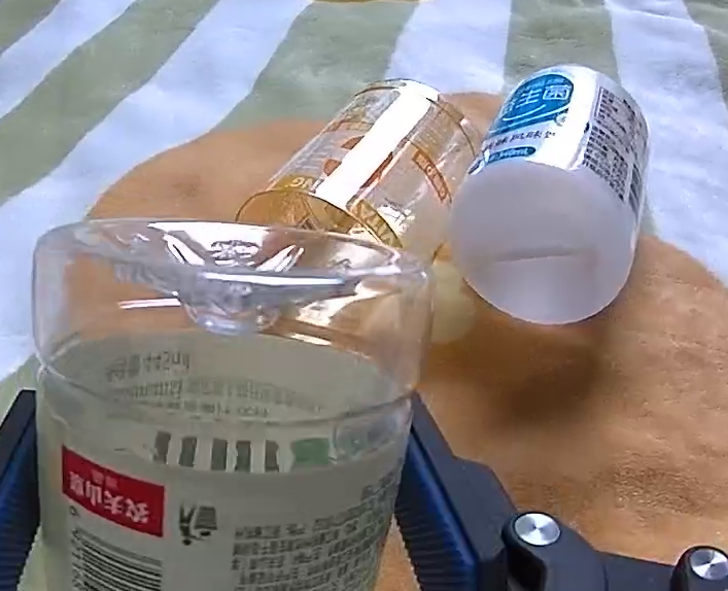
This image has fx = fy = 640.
* **the point at (x=201, y=20) distance to camera:** 15.5 in
* **the point at (x=447, y=250) or the point at (x=321, y=552) farther away:** the point at (x=447, y=250)
* **distance camera to the point at (x=347, y=340):** 3.1 in
* **the point at (x=162, y=159) z distance from camera:** 11.0 in
* **the point at (x=48, y=416) distance from lens:** 3.0 in
* **camera-to-point at (x=460, y=47) distance:** 14.1 in
* **straight-line distance the point at (x=48, y=416) to the point at (x=321, y=552):** 1.6 in
